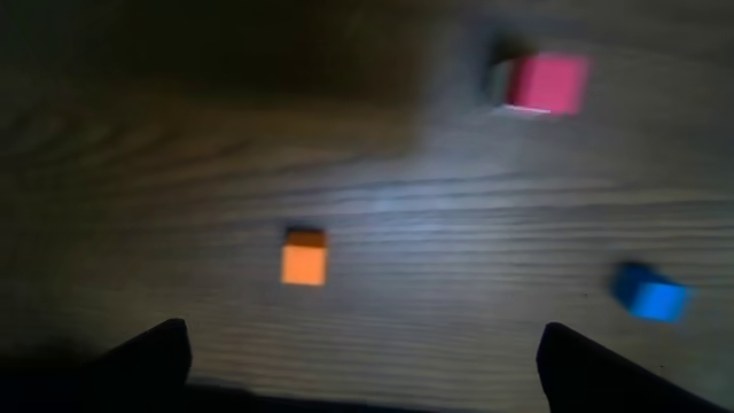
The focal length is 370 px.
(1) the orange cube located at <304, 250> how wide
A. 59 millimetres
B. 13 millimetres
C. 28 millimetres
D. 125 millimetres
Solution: C
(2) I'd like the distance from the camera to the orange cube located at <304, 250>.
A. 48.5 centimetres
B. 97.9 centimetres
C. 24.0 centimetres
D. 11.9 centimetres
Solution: C
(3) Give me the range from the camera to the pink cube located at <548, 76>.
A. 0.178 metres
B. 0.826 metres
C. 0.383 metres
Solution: A
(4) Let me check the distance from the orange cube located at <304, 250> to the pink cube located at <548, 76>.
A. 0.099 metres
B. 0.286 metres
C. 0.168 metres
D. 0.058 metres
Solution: C
